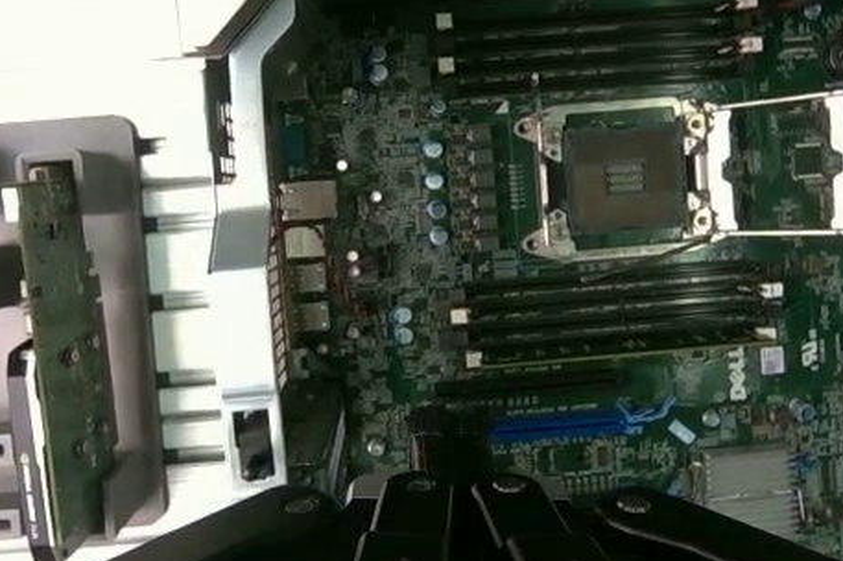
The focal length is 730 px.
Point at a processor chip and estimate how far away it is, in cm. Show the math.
Pixel: (624, 174)
Endpoints: (567, 183), (683, 172)
Span in the image = √((683 - 567)² + (183 - 172)²) = 117 px
Real span ≈ 5.6 cm
Depth = focal length × real span / span in the image = 730 × 5.6 / 117 = 34.9 cm
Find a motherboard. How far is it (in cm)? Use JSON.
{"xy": [596, 229], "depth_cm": 34.8}
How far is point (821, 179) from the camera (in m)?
0.349
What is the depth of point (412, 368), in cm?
35.0
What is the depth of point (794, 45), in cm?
34.9
